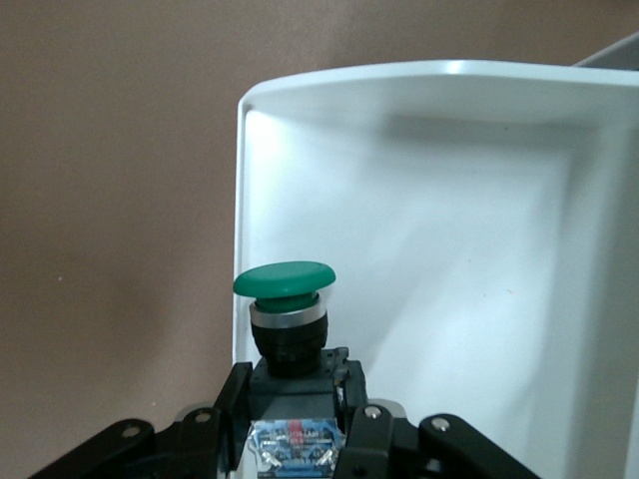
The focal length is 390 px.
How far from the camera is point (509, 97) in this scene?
14.2cm

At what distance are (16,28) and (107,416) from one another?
260 mm

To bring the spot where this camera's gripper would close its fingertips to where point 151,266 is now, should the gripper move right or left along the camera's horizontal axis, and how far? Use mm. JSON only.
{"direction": "left", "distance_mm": 105}

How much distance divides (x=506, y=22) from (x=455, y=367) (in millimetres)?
224

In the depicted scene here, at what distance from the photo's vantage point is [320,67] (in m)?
0.25

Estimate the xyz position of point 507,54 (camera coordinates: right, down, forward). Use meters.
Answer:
(0.123, -0.124, 0.254)

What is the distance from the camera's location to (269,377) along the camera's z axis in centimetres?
14.5

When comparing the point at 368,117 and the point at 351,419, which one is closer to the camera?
the point at 351,419

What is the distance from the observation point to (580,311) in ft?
0.61

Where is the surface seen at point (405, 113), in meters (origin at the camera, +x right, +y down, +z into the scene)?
(0.036, -0.055, 0.167)

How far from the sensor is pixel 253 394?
139 millimetres

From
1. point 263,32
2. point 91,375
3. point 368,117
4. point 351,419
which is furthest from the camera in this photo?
point 91,375

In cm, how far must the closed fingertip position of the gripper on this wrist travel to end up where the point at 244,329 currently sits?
3.4

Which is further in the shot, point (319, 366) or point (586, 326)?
point (586, 326)

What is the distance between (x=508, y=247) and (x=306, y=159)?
0.329 ft

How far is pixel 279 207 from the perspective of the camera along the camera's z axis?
0.561 feet

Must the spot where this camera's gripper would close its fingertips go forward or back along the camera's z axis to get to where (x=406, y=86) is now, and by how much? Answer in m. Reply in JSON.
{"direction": "back", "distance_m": 0.027}

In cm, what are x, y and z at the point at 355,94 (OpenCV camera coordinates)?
(1.3, -5.7, 14.9)

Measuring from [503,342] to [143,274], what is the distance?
0.22 meters

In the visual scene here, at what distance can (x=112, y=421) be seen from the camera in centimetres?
27.3

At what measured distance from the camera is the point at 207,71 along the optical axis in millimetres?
246

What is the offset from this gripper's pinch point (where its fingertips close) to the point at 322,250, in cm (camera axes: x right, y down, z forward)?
(1.1, -5.5, 1.5)

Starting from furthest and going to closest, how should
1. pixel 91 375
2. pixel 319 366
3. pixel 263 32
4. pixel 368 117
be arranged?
pixel 91 375, pixel 263 32, pixel 368 117, pixel 319 366

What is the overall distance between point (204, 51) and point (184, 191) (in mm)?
90

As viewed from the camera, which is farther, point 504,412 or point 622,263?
point 504,412

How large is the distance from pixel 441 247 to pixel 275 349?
0.09 m

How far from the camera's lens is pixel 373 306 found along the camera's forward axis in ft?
0.60
